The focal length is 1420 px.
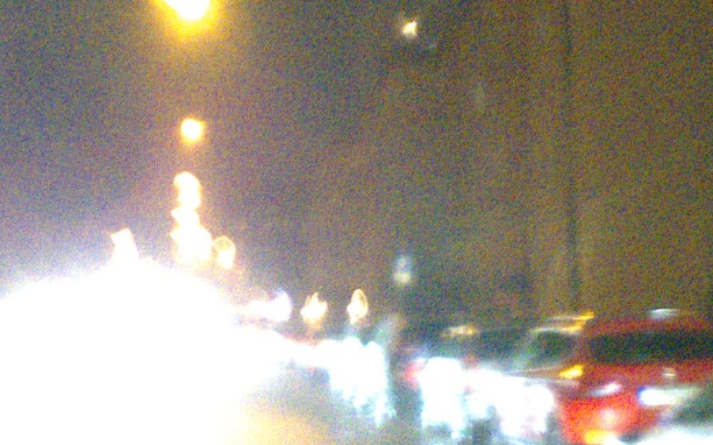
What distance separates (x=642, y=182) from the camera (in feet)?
140

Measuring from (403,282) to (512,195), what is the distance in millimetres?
18285

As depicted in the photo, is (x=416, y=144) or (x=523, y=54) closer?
(x=523, y=54)

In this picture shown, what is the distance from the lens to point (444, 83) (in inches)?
3129

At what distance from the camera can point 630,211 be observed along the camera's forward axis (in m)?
42.7

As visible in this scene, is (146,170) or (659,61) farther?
(146,170)

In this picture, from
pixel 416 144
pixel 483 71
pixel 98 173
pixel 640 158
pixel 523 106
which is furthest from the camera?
pixel 416 144

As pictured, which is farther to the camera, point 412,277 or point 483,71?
point 483,71

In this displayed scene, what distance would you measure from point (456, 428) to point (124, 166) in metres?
32.6

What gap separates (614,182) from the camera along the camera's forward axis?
140 ft

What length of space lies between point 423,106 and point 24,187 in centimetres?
3438

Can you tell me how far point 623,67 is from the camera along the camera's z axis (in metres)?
43.0

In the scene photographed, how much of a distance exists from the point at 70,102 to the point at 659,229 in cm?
2175

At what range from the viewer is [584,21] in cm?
4311

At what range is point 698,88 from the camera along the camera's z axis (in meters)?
43.0

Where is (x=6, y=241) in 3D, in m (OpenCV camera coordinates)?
(-15.94, 0.81, 64.19)

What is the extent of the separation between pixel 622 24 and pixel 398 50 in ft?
125

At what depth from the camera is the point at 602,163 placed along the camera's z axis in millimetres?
42690

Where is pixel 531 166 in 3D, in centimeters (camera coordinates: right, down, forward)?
(657, -195, 5357)

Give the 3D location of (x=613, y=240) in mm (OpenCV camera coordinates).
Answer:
(7675, 524, 42654)

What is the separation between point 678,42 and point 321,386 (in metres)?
14.7

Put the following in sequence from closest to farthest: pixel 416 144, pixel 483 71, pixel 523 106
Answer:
pixel 523 106, pixel 483 71, pixel 416 144

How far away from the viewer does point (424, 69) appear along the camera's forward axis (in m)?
80.6
